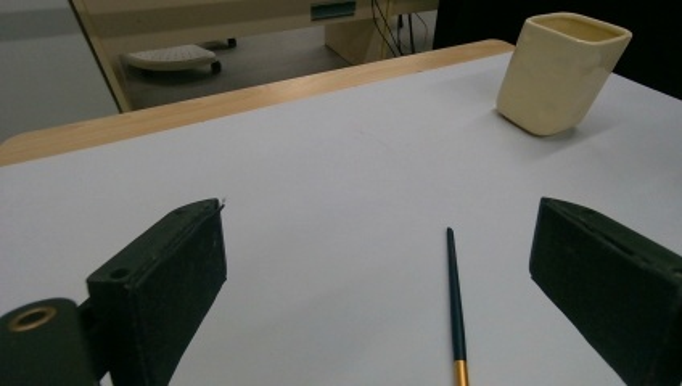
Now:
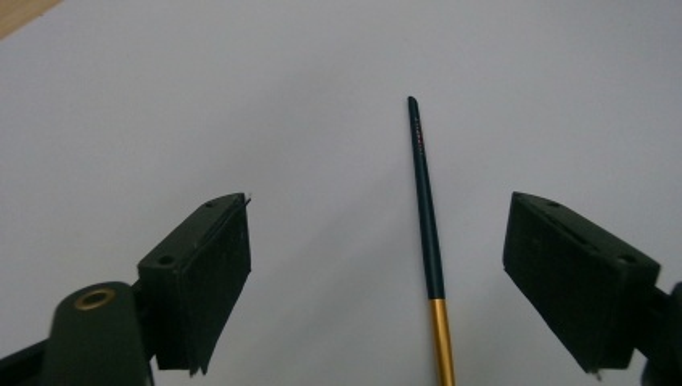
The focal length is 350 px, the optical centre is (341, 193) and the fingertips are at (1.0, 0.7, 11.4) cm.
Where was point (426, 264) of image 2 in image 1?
[453, 333]
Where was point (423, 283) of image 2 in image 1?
[450, 350]
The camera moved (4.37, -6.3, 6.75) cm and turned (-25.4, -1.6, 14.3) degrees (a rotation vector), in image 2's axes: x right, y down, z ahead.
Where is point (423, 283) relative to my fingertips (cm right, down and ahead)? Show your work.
In image 1: (450, 350)
Lens distortion: small
Corrected for the turn = (450, 350) rotated by (25.4, 1.6, -14.3) degrees = (467, 157)
Shift in y = 157 - 283 = -126 px
Pixels from centre = 157 - 193 = -36 px
Depth = (focal length * move down - pixels from centre * move ahead) / shift = (350 * (-6.3) - (-36) * 6.75) / (-126) = (-2205 - (-243)) / (-126) = -1962 / (-126) = 15.6 cm
Right of the camera = (x - centre x) * depth / focal length = (423 - 341) * 15.6 / 350 = 3.7 cm
Down from the camera = (y - centre y) * depth / focal length = (283 - 193) * 15.6 / 350 = 4.0 cm
Offset = (right, down, depth) - fingertips = (3.7, 4.0, 15.6) - (1.0, 0.7, 11.4) = (2.7, 3.3, 4.2) cm
Would closing now pinch that exact spot? no
